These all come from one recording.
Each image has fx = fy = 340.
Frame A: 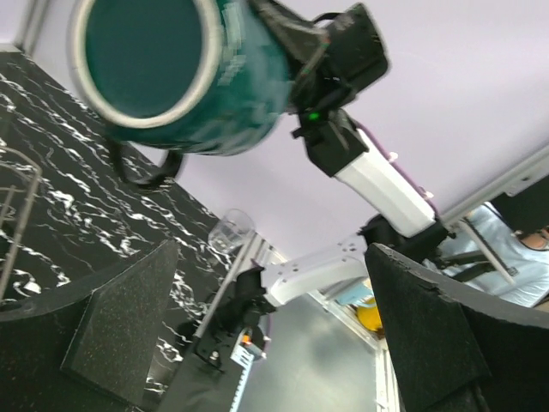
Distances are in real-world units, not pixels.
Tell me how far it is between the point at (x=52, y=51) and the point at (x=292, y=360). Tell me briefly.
Around 93.7 cm.
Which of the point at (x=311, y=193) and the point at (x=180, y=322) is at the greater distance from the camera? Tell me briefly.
The point at (x=311, y=193) is more distant.
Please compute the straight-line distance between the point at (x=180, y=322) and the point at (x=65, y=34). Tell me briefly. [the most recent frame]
My estimate is 72.7 cm.
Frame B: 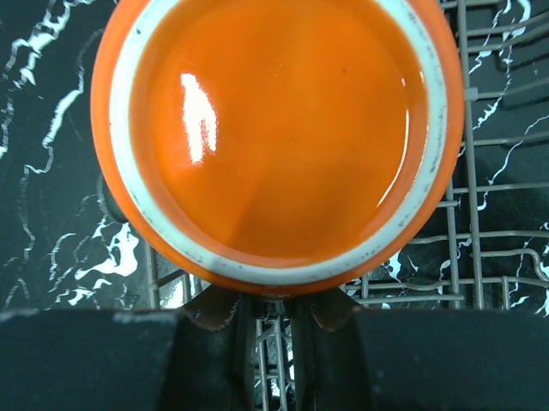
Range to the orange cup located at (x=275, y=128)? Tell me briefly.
Somewhere near 8.3 cm.
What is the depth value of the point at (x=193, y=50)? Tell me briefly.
I'd say 7.8 cm.
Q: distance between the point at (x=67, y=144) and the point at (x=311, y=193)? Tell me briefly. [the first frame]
The distance is about 56.3 cm.
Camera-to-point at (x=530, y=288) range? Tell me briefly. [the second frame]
About 21.1 cm.
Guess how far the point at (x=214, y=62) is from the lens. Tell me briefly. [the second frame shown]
Maybe 7.9 cm.
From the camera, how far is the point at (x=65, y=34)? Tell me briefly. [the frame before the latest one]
Depth: 78.8 cm.
